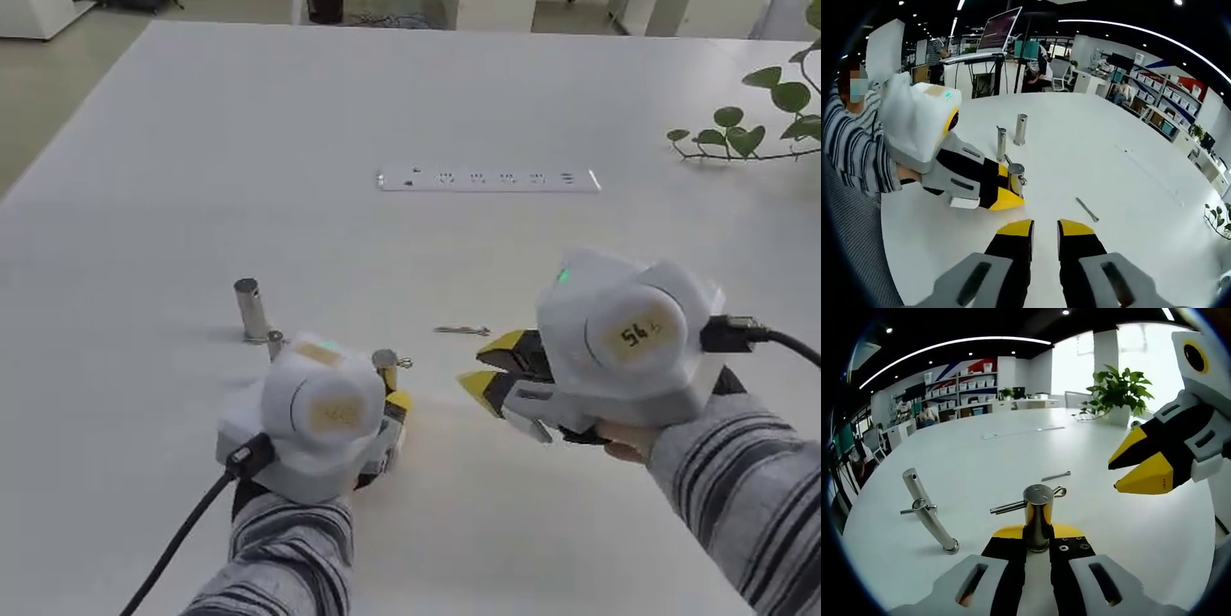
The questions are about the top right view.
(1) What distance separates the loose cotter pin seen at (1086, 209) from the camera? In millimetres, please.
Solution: Maybe 196mm.
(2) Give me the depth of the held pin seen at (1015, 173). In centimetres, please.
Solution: Approximately 15.6cm.
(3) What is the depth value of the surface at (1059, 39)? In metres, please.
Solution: I'd estimate 4.531m.
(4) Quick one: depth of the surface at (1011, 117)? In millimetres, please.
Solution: Depth: 404mm.
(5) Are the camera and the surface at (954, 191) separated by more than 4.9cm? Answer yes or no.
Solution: Yes.
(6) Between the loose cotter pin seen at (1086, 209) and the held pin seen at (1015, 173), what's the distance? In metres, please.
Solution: Approximately 0.129m.
